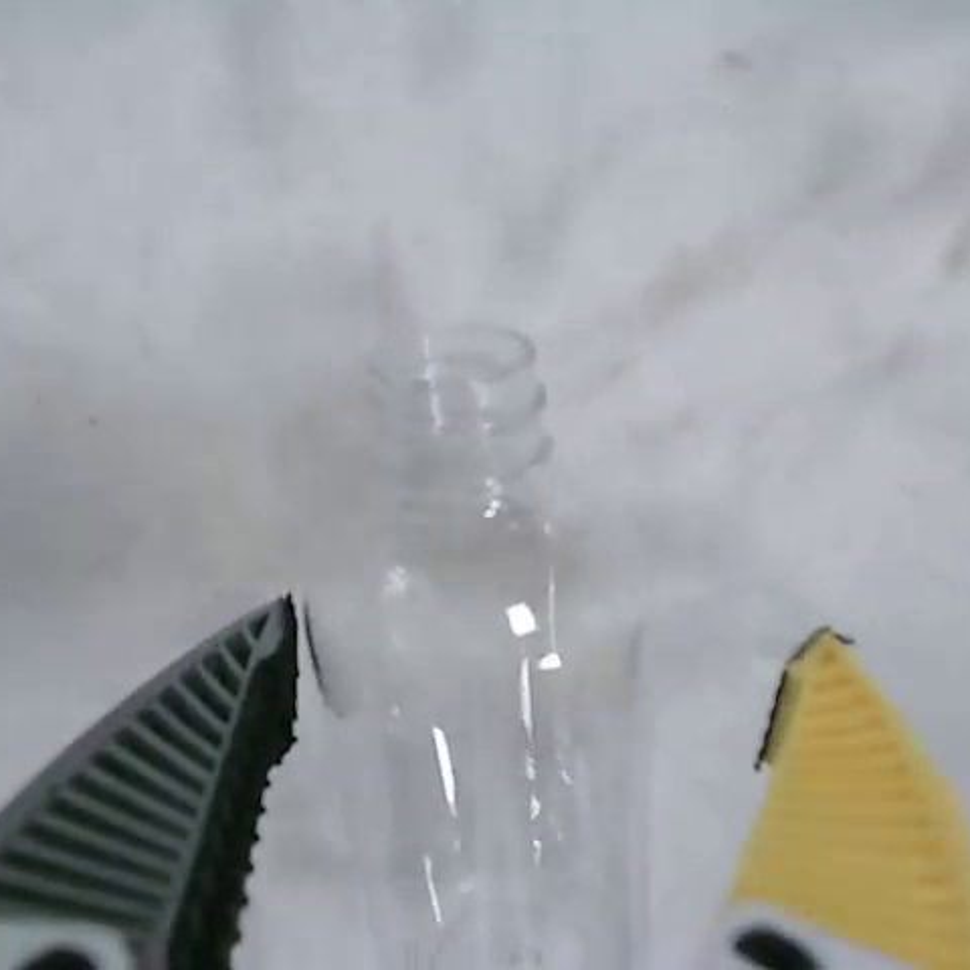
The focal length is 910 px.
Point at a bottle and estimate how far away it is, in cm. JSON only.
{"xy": [481, 726], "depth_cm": 14.9}
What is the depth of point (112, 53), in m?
0.105
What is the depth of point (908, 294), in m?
0.118
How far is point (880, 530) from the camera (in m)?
0.134
